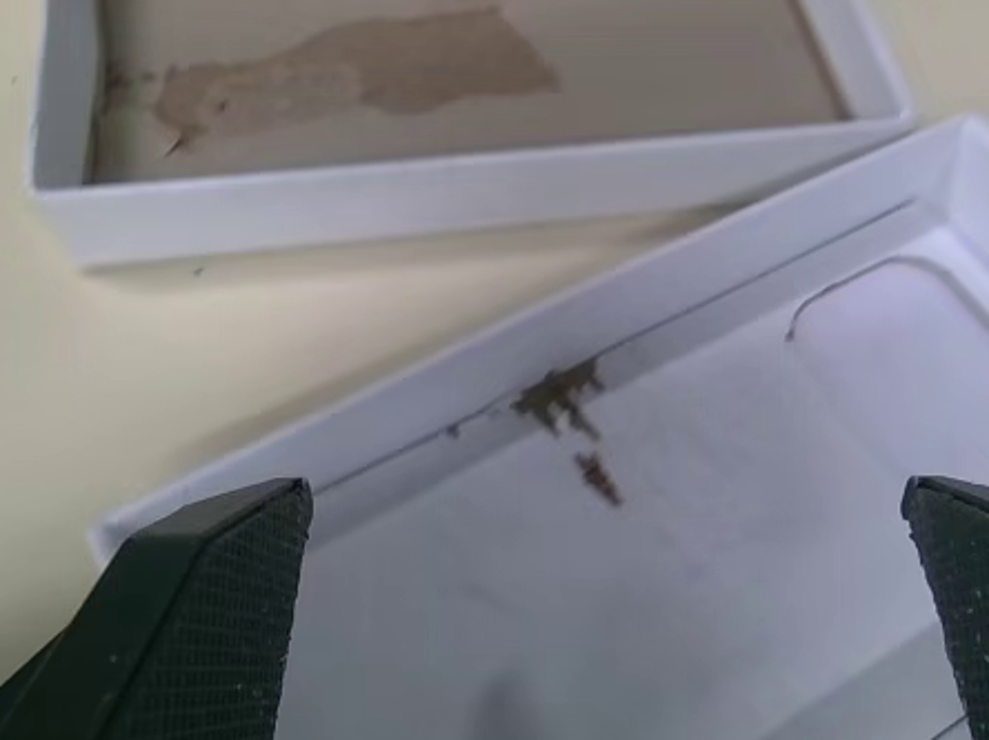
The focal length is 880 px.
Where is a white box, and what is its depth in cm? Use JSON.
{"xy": [710, 165], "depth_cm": 19.6}
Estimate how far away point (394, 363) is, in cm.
19.1
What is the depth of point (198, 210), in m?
0.177
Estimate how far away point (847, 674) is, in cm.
16.9
